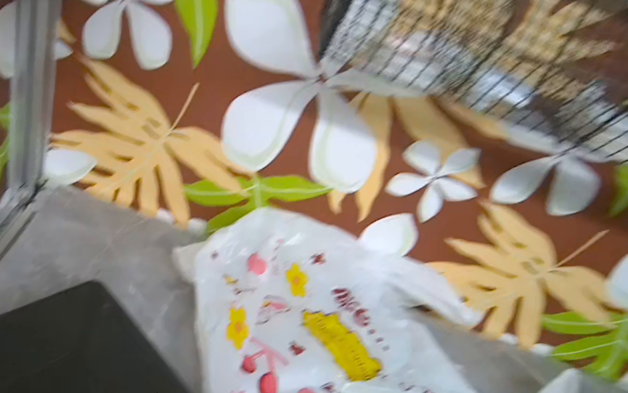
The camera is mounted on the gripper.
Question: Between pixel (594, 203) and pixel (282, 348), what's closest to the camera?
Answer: pixel (282, 348)

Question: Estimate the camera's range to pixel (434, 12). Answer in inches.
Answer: around 21.2 inches

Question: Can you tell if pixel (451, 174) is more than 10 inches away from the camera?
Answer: yes

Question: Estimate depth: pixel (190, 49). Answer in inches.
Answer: around 21.5 inches

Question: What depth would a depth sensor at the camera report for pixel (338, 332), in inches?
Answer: around 22.5 inches

